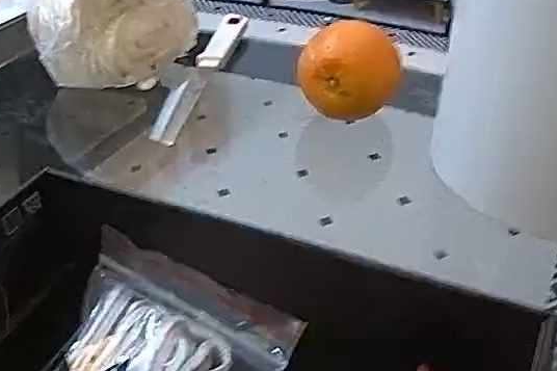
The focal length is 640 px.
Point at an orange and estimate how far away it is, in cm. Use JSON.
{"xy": [349, 68], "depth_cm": 36.7}
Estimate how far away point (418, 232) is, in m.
0.319
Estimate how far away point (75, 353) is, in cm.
19.0
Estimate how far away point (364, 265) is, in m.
0.177
